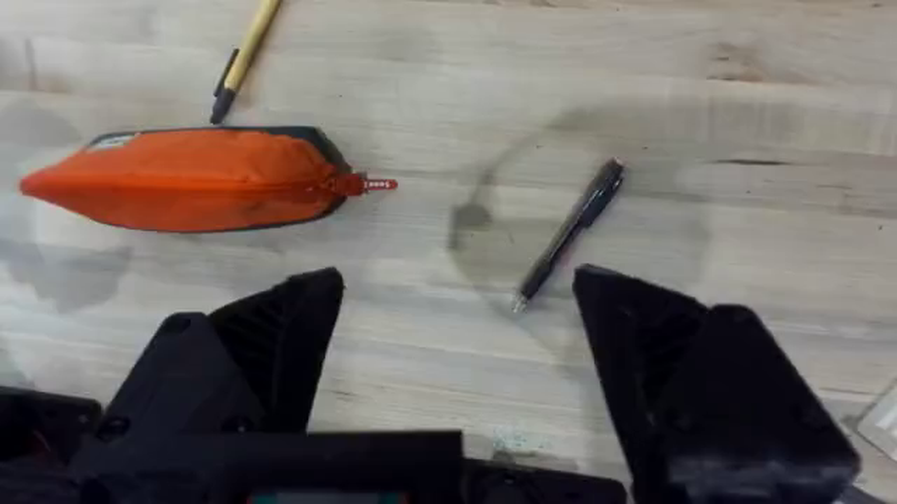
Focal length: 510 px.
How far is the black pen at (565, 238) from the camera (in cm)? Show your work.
True size ≈ 14.4 cm
Edge pixels: (513, 310), (620, 163)
Size in the image = √((620 − 513)² + (310 − 163)²) = 182 px
Distance from the camera = focal length × true size / size in the image = 510 × 14.4 / 182 = 40.4 cm
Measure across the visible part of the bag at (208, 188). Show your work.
True size ≈ 8.1 cm
Edge pixels: (208, 128), (208, 231)
Size in the image = 231 − 128 = 103 px
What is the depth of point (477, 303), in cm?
43.1
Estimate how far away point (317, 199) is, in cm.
39.5
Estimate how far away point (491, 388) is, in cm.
44.2
